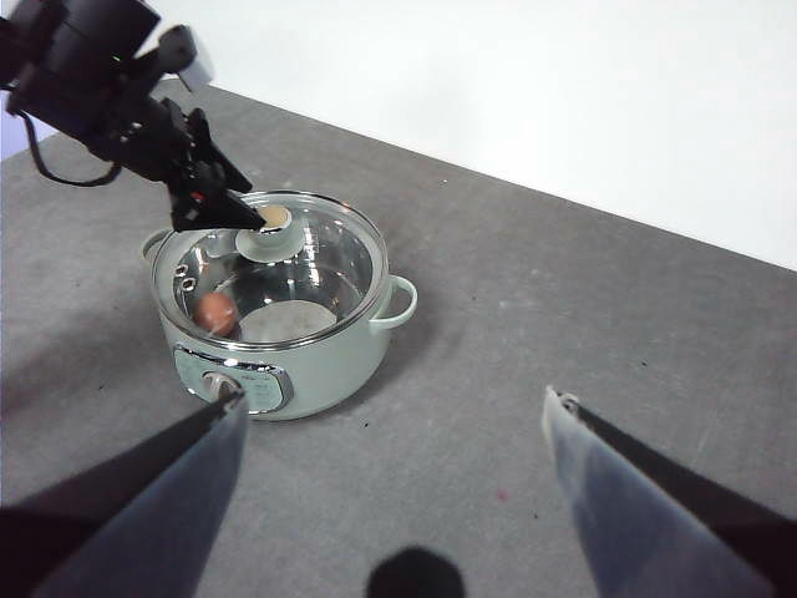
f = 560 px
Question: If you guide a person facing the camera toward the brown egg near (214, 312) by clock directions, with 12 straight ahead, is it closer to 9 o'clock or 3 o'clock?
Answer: 3 o'clock

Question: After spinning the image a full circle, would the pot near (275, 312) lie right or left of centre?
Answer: left

